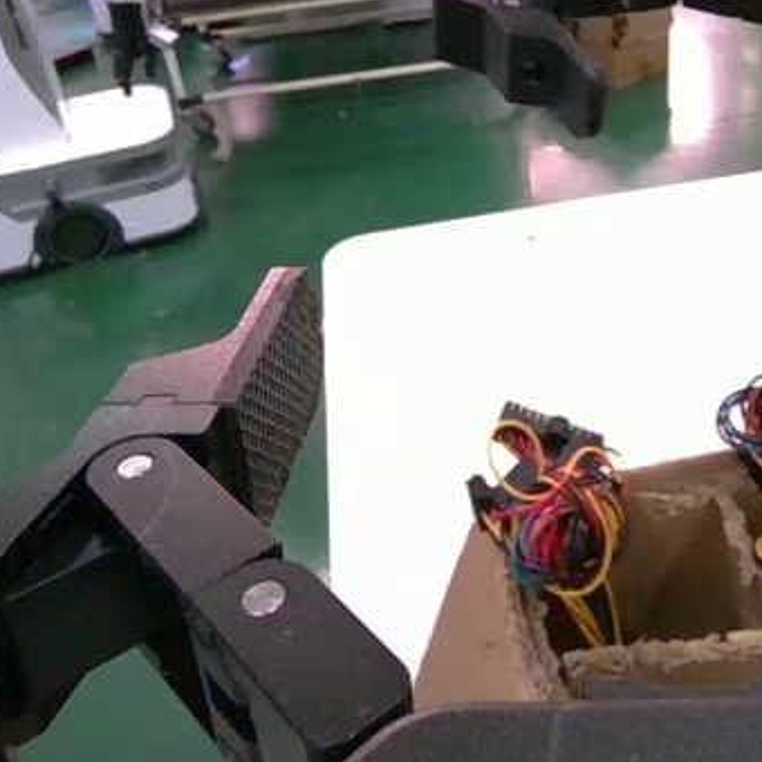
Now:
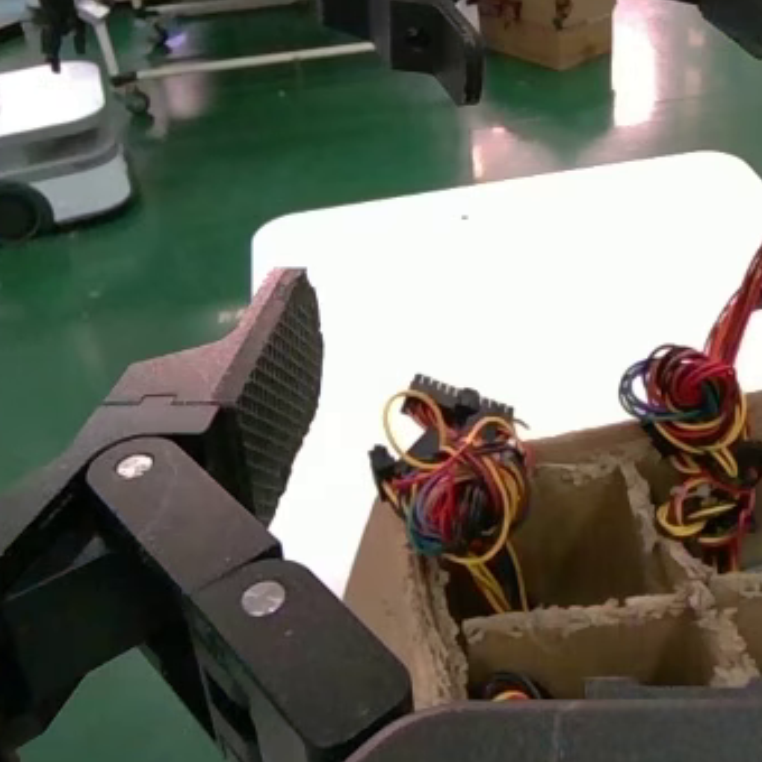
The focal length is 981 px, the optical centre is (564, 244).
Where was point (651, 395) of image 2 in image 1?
[748, 425]
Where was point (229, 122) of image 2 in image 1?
[292, 143]
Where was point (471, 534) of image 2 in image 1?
[574, 566]
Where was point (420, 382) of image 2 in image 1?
[511, 409]
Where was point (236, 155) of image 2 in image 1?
[298, 176]
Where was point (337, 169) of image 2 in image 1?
[397, 188]
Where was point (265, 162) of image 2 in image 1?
[327, 182]
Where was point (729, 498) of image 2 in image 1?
out of view
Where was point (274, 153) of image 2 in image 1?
[335, 173]
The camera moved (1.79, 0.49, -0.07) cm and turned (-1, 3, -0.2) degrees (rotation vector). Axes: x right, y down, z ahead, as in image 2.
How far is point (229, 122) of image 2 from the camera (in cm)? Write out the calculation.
Match in image 1: (292, 143)
Lens distortion: small
Corrected for the turn = (292, 143) rotated by (1, -3, 0.2) degrees = (236, 123)
Shift in x = 236 − 229 = 7 px, too small to triangulate
Depth by eye ≈ 267.4 cm
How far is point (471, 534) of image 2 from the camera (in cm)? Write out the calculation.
Match in image 1: (574, 566)
Lens distortion: small
Corrected for the turn = (574, 566) rotated by (1, -3, 0.2) degrees = (522, 547)
Shift in x = 522 − 471 = 51 px
Pixels from centre = 522 − 564 = -42 px
Depth = (focal length × move right − pixels from centre × move ahead) ÷ shift = (981 × 1.79 − (-42) × (-0.07)) ÷ 51 = (1755.99 − 2.94) ÷ 51 = 1753.05 ÷ 51 = 34.4 cm
